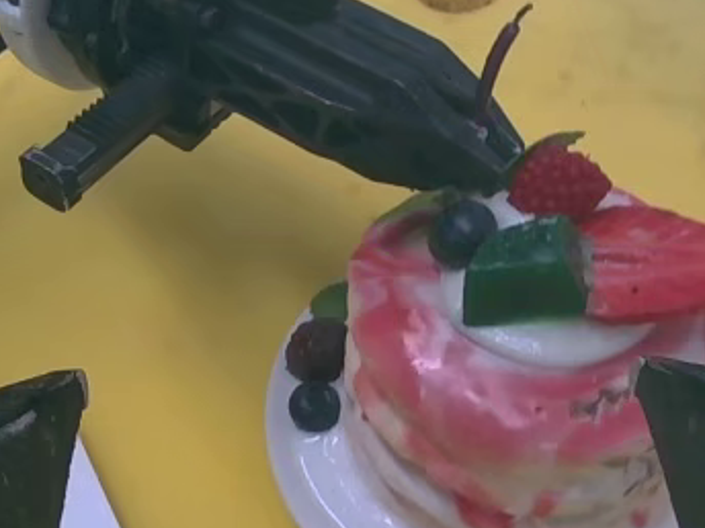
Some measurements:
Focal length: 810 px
In this photo, does the cake at (531, 348) lie less than 6.9 cm from the point the shot was taken from? Yes or no?
no

Compare the surface at (468, 488) with the surface at (148, 465): which one is closer to the camera?
the surface at (468, 488)

Can you estimate how far the surface at (468, 488) is from the cake at (531, 348) (cm)?
around 3.6 cm

Identify whichever of the surface at (396, 420) and the surface at (208, 512) lies farther from the camera.
the surface at (208, 512)

What depth does the camera see the surface at (523, 484) at (cm)?
around 16.2 cm

What depth would a depth sensor at the camera report for the surface at (400, 494) (cm)?
around 18.7 cm

What's the camera's distance to the surface at (11, 481) (cm)?
around 7.4 cm

What's the spatial distance between the surface at (396, 420) and the surface at (11, 481) (cm)?
around 10.9 cm

